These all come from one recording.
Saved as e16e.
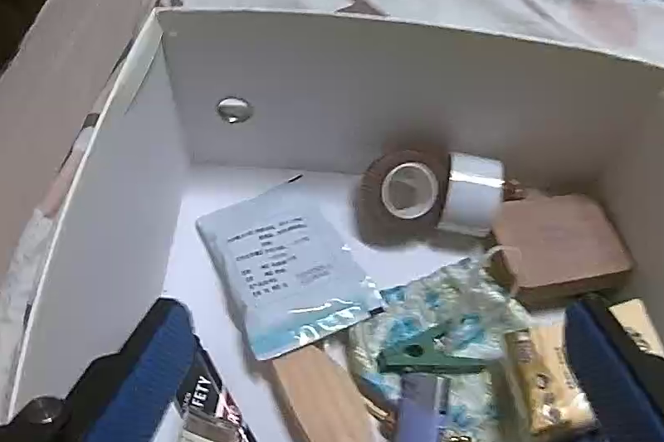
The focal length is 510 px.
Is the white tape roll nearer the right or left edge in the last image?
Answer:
right
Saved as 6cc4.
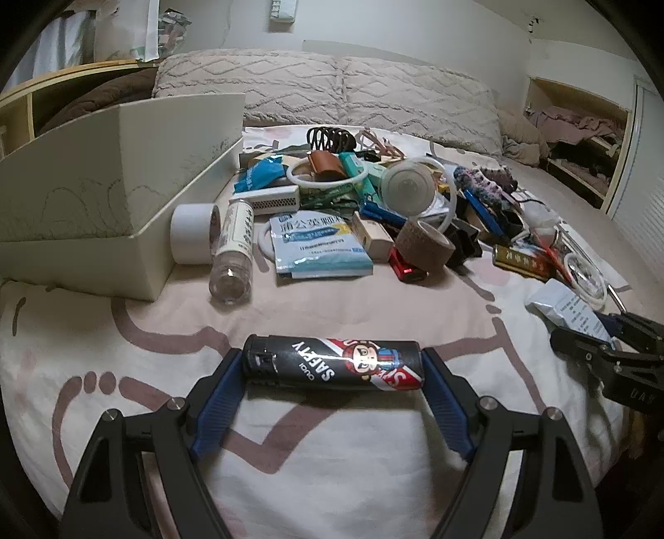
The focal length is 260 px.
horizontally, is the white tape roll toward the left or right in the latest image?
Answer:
left
